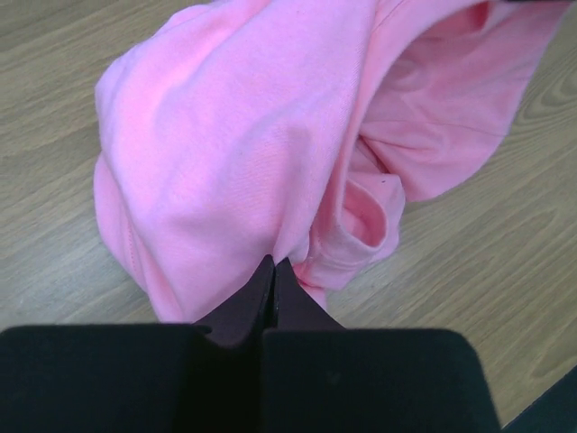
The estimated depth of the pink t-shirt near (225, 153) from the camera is 14 cm.
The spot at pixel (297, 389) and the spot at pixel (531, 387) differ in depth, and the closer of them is the spot at pixel (297, 389).
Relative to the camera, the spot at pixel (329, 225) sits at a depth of 15 cm.
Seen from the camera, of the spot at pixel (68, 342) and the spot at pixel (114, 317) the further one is the spot at pixel (114, 317).
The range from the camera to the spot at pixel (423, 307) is 25 cm.
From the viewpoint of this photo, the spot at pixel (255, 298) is 10 cm away.
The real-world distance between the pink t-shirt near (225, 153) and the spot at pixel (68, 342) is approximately 12 cm.
